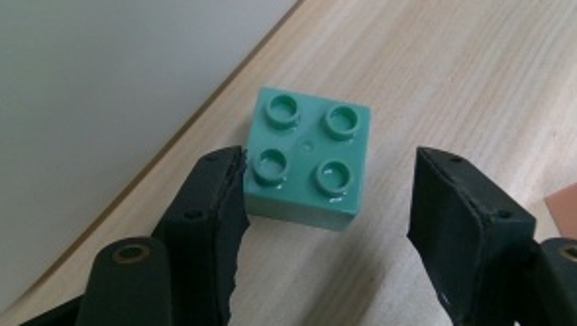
The small teal four-stud plastic brick at (307,158) is how far from the camera?
1) 0.5 inches
2) 4.3 inches
3) 2.2 inches
4) 1.1 inches
2)

Range to pixel (99,6)?
1) 11.7 inches
2) 5.5 inches
3) 24.6 inches
2)

Estimate depth: pixel (283,95).
1) 0.5 inches
2) 1.1 inches
3) 2.2 inches
4) 4.4 inches
4)

Which is closest to the camera between pixel (356,38) and pixel (177,171)?
1) pixel (356,38)
2) pixel (177,171)
2)

How far away from the viewer does pixel (122,230) sit?
1) 4.7 inches
2) 2.2 inches
1)

